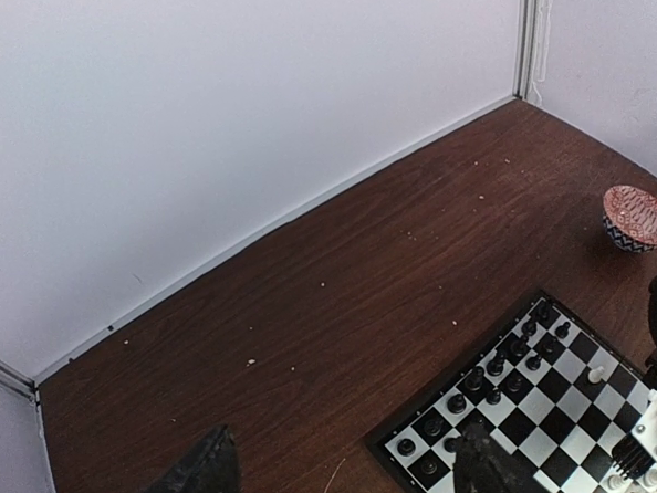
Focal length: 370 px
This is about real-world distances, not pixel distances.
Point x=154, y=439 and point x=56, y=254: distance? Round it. about 28 cm
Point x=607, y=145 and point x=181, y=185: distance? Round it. about 83 cm
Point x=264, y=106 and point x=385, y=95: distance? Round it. about 21 cm
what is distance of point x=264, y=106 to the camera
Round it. about 48 cm
